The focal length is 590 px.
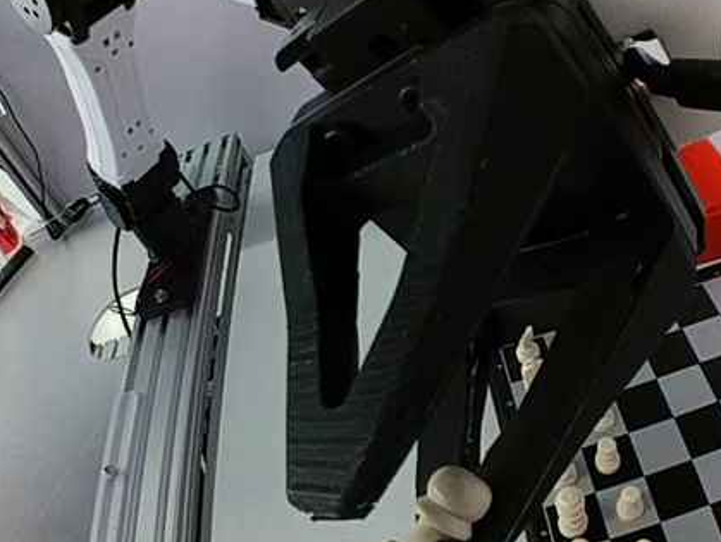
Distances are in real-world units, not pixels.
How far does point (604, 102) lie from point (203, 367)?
486 mm

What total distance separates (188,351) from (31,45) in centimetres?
49.7

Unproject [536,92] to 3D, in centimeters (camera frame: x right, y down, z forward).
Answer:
(2.6, -2.7, 8.4)

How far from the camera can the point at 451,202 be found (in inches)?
3.23

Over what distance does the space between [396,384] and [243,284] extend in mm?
534

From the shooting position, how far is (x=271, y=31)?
2.216 feet

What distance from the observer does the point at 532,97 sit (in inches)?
3.28

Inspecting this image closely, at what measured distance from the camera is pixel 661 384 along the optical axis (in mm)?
347

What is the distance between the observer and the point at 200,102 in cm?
74.1

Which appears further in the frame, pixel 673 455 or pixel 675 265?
pixel 673 455

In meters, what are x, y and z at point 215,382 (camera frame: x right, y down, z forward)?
(-0.129, 0.099, 0.511)

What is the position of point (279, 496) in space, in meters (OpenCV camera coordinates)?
(-0.061, 0.165, 0.411)

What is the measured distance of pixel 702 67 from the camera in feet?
0.317

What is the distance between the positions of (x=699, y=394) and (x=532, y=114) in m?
0.329

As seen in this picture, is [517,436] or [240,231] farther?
[240,231]

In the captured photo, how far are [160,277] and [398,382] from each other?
0.592 meters

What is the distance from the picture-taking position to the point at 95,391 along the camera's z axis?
1.816 ft

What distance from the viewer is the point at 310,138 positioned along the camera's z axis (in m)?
0.115

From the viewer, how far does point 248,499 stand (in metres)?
0.417

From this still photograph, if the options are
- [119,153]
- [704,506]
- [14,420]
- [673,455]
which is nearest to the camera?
[704,506]

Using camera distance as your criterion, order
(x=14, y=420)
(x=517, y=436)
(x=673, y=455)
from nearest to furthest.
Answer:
(x=517, y=436) < (x=673, y=455) < (x=14, y=420)

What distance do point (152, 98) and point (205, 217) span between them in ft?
0.645
